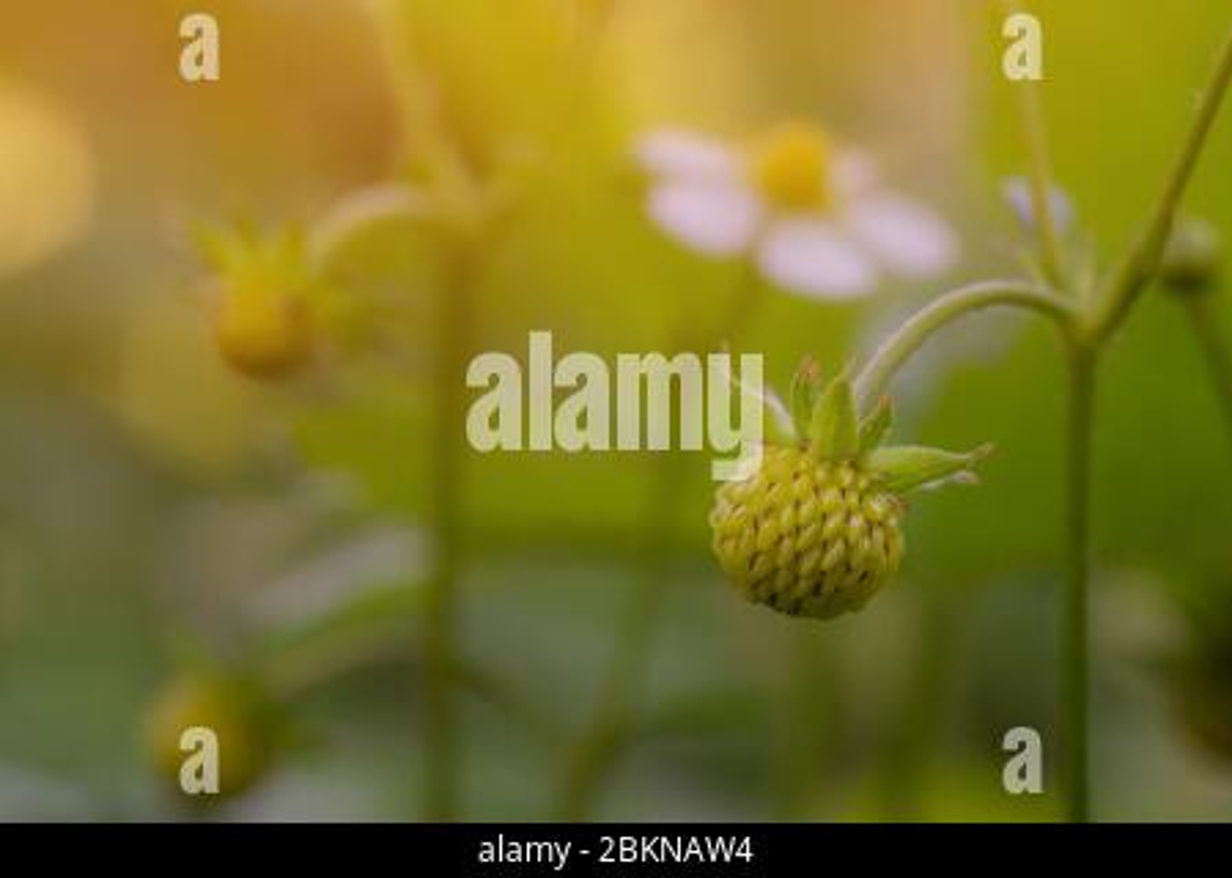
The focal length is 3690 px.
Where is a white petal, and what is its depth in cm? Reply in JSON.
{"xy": [816, 259], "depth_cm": 22.9}
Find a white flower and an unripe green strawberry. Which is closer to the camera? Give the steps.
White flower: at (791, 209), depth ≈ 23.3 cm
Unripe green strawberry: at (821, 506), depth ≈ 17.5 cm
Compare the depths: 17.5 < 23.3
Closer: unripe green strawberry
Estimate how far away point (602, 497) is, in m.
0.245
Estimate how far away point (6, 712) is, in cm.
28.5
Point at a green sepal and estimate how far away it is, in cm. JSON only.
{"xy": [920, 465], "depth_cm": 17.4}
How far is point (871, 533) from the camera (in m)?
0.175
